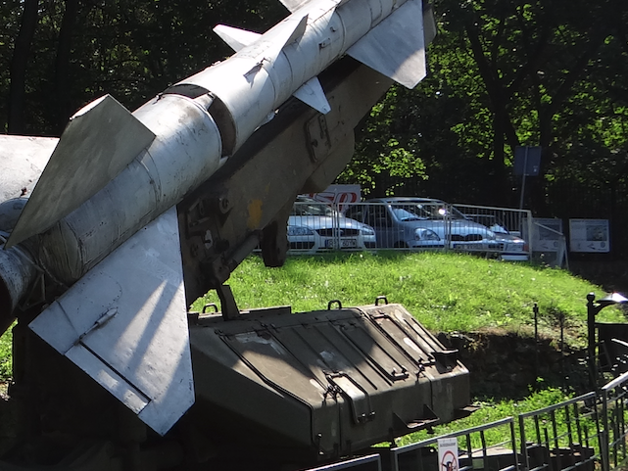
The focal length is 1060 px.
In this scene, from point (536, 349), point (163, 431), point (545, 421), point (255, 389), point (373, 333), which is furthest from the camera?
point (536, 349)

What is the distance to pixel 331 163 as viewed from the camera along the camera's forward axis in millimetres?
7886

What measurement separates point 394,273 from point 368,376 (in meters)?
7.07

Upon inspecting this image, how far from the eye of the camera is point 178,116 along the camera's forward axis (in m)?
6.28

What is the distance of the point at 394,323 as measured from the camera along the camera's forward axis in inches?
327

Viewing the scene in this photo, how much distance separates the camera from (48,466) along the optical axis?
5678 millimetres

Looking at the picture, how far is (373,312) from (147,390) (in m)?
3.35

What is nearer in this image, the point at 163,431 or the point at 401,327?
the point at 163,431

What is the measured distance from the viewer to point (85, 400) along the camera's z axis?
238 inches

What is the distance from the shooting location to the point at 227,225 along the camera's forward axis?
6808 mm

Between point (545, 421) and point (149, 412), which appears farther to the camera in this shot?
point (545, 421)

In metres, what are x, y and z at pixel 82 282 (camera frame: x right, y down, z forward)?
(-1.22, 0.25, 5.51)

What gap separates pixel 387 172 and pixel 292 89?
980 inches

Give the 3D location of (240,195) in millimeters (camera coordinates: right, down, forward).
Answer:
(-480, -262, 6886)

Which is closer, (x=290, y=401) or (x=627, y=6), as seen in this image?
(x=290, y=401)

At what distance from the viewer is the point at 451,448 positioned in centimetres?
527

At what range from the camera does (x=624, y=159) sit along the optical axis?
30.8 metres

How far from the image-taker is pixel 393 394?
7.30 meters

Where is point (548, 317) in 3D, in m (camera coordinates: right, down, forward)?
(2.95, 1.05, 13.97)

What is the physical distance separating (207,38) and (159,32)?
121 cm

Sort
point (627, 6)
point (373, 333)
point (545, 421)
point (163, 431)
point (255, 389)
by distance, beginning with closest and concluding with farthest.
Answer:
point (163, 431)
point (255, 389)
point (373, 333)
point (545, 421)
point (627, 6)

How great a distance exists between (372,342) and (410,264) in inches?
283

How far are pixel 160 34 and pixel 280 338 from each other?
629 inches
